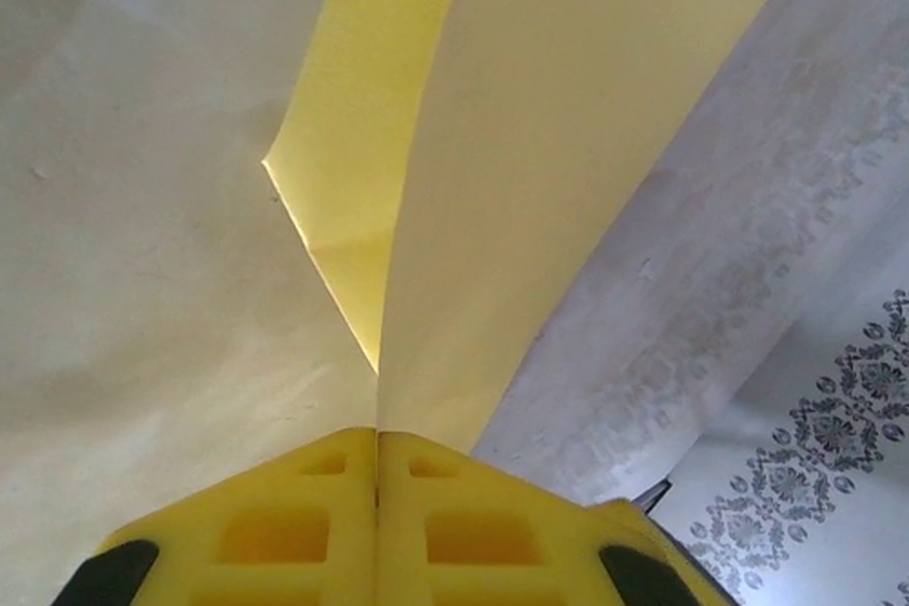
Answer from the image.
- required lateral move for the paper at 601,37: Right.
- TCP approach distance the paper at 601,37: 0.044 metres.
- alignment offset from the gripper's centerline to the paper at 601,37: Right 0.035 metres, up 0.046 metres.
